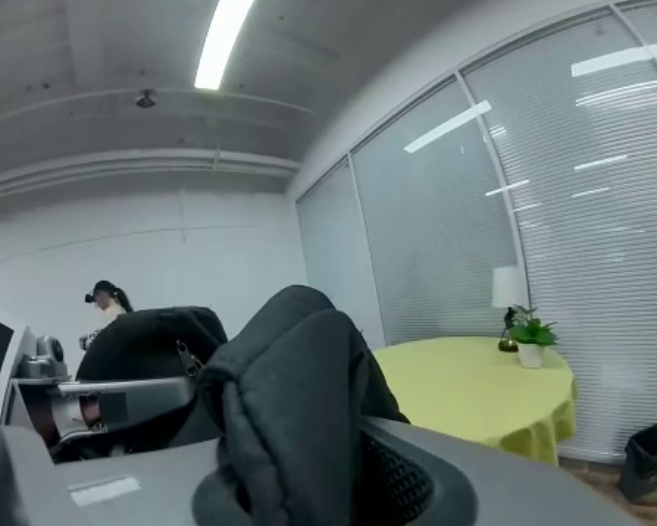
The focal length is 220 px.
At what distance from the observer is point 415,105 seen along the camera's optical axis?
1.418 meters

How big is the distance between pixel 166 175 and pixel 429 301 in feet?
10.172

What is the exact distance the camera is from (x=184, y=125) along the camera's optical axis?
227.1cm

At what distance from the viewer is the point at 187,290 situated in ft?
7.253

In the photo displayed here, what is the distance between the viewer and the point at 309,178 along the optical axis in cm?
258.7

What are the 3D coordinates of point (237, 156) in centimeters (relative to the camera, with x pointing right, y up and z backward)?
(-98.0, 116.9, -227.8)

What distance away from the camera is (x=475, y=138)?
1106mm

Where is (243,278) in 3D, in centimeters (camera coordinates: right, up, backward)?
(-99.7, -16.4, -252.4)

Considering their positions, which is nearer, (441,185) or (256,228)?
(441,185)

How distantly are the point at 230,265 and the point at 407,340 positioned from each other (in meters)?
2.063

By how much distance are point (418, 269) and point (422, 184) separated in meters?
0.589

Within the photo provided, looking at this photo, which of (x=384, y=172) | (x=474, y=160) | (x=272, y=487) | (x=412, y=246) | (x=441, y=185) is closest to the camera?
(x=272, y=487)

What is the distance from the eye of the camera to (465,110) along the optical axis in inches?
44.58

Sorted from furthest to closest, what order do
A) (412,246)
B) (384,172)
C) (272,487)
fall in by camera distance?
(384,172) > (412,246) > (272,487)

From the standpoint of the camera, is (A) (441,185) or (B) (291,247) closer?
(A) (441,185)

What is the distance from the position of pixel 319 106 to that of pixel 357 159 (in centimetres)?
101.5

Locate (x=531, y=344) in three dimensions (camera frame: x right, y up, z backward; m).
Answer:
(0.702, -0.257, -0.559)

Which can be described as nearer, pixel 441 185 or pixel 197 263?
pixel 441 185

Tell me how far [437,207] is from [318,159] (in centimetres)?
155.3

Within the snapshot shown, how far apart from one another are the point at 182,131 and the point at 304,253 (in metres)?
2.102

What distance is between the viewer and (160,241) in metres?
2.182

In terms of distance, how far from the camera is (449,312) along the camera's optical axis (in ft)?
4.225

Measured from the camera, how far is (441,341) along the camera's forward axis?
1.191 metres
